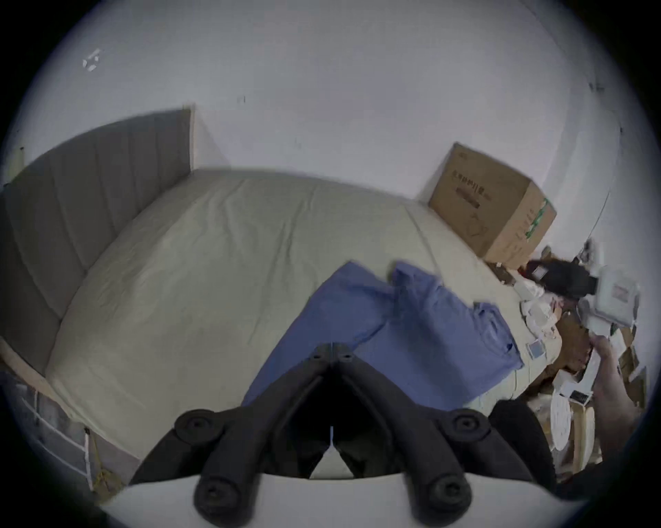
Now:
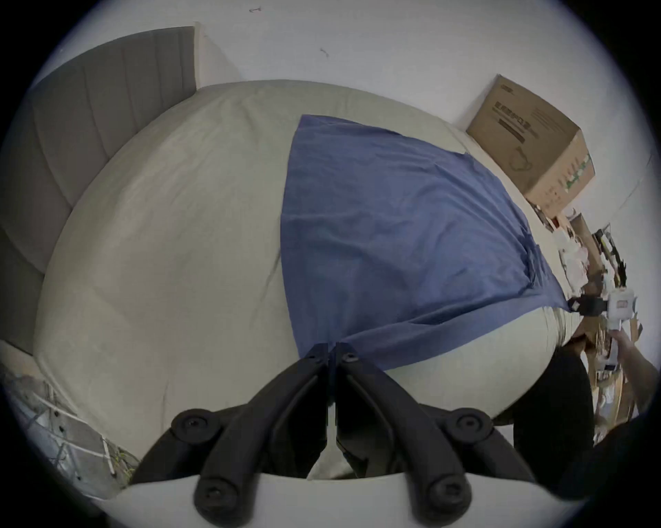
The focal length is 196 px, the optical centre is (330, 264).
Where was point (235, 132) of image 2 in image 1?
[216, 243]
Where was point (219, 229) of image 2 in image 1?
[204, 332]
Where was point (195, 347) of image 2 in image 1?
[190, 400]
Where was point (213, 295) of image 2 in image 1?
[202, 373]
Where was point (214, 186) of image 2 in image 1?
[200, 297]
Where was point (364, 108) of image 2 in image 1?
[325, 207]
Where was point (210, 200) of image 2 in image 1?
[198, 309]
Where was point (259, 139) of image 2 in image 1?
[233, 254]
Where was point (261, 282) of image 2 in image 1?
[229, 369]
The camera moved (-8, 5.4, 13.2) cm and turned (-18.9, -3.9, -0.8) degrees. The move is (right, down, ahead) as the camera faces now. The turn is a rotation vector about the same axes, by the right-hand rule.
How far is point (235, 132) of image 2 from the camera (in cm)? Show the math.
In image 1: (216, 243)
Lens distortion: too large to triangulate
Depth by eye ≈ 29.5 cm
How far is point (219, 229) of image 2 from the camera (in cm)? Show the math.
In image 1: (204, 332)
Lens distortion: too large to triangulate
Depth by eye ≈ 19.0 cm
